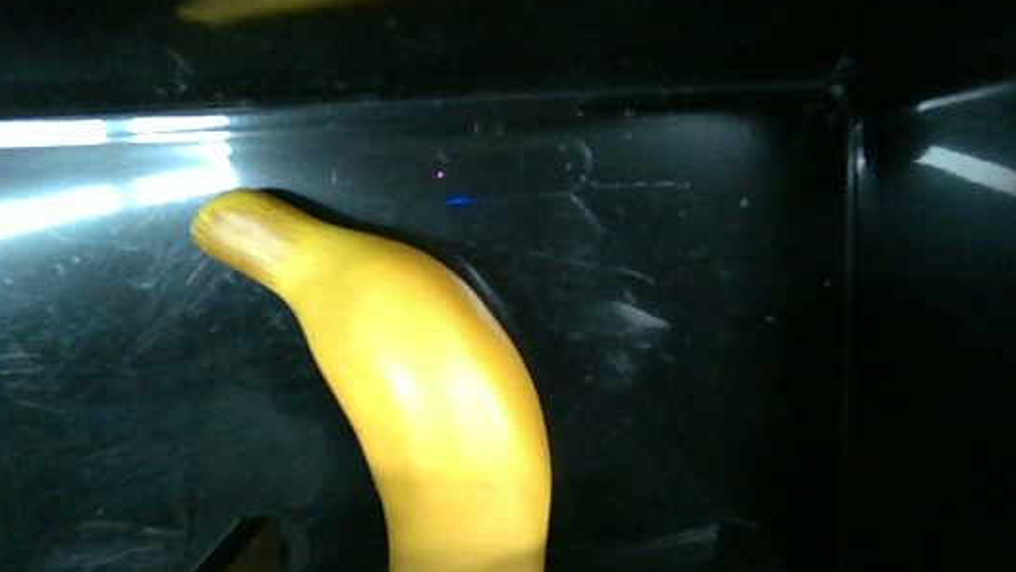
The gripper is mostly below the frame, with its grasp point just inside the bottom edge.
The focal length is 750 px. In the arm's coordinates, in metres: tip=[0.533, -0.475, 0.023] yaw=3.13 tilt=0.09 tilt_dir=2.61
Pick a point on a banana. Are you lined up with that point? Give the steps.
Banana: pixel (435, 447)
Spot straight below the gripper: (498, 562)
Error right in the picture ≈ -0.011 m
Error up in the picture ≈ 0.034 m
Picture right, in the arm's axes = (cos(yaw), sin(yaw)) = (cos(3.13), sin(3.13)) = (-1.000, 0.012)
Picture up, in the arm's axes = (-sin(yaw), cos(yaw)) = (-0.012, -1.000)
Move = error right · picture right + error up · picture up = -0.011 · (-1.000, 0.012) + 0.034 · (-0.012, -1.000) = (0.011, -0.034) m
New position = tip + move = (0.533, -0.475) + (0.011, -0.034) = (0.544, -0.509) m
Length of the move = √(0.011² + (-0.034)²) = 0.036 m
Lined up (within 0.02 m)? 0.036 ≥ 0.02, so no
